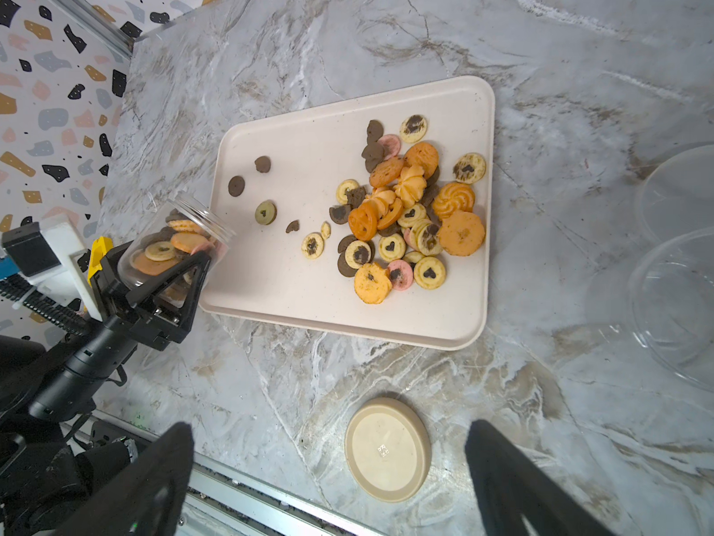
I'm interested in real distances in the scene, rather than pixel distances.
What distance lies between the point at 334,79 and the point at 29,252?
377 mm

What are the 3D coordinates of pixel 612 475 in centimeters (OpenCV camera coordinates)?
(19.4, 14.8, 24.9)

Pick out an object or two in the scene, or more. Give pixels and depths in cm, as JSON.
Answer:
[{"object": "jar", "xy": [173, 240], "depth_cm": 29.3}, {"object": "cream tray", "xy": [303, 296], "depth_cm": 36.6}, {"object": "round beige lid", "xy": [388, 449], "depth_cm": 28.8}]

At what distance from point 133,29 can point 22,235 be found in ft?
2.259

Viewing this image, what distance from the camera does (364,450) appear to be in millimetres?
296

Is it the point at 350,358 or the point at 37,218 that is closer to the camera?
the point at 350,358

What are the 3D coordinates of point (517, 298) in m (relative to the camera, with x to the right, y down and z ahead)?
(0.146, 0.026, 0.290)

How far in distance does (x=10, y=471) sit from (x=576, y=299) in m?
0.522

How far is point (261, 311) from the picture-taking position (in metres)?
0.385

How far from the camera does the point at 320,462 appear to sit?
1.078 ft

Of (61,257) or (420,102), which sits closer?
(61,257)

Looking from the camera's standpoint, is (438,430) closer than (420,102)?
Yes

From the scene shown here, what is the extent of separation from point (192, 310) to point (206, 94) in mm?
397

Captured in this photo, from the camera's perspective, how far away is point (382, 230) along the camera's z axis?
12.74 inches

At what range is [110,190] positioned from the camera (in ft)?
1.863

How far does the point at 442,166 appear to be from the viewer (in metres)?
0.331

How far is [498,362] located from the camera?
287 millimetres

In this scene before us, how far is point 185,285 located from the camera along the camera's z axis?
0.292m
